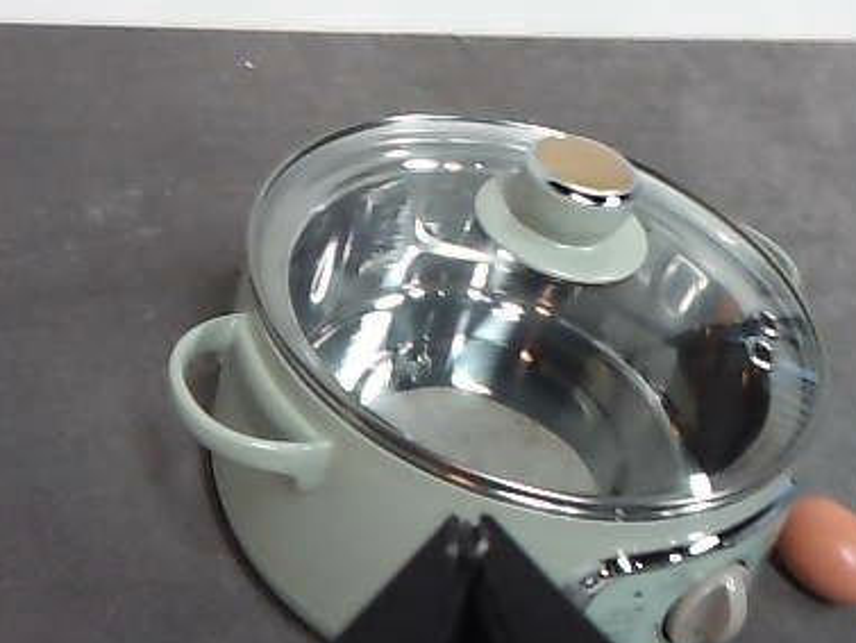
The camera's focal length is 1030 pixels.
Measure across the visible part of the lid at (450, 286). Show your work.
True span: about 23.2 cm
Edges: (253, 221), (811, 407)
Span in the image = sqrt((811 - 253)^2 + (407 - 221)^2) = 588 px
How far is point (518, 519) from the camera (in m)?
0.334
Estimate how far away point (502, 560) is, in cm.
11.6
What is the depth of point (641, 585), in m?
0.352
